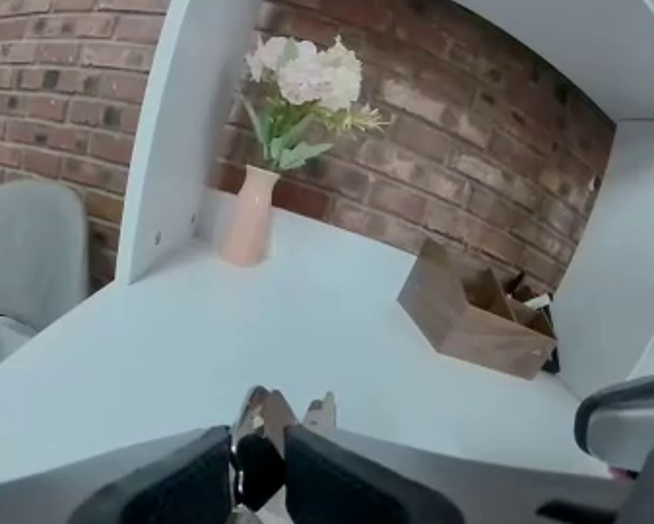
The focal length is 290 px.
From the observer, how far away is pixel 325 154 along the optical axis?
20.30 inches

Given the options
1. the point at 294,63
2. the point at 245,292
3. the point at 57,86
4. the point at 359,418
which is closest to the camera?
the point at 359,418

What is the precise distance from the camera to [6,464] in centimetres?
6.1

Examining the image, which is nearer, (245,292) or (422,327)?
(245,292)

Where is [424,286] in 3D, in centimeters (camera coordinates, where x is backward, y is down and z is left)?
(-45.2, 3.5, -14.8)

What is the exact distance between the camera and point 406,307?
48.3 centimetres

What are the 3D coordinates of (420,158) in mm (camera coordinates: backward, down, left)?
(-539, -189, -174)

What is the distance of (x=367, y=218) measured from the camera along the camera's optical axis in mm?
560

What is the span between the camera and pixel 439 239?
1.934 ft

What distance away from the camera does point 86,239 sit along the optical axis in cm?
36.6

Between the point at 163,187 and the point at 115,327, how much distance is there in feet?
0.47

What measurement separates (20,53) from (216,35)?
1.913ft

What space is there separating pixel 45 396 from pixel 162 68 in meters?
0.24

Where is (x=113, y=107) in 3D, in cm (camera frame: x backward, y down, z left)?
(-42.9, -30.8, 38.5)

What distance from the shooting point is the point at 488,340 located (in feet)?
1.22

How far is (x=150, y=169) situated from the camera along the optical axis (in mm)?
210

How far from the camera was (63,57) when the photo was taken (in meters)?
0.37

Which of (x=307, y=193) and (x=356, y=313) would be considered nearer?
(x=356, y=313)

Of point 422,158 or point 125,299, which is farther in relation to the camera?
point 422,158

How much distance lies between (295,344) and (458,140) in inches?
19.48

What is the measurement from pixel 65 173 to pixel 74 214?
0.18 m

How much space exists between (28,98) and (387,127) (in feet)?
2.43

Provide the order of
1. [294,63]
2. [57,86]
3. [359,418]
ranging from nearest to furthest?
[359,418] < [294,63] < [57,86]
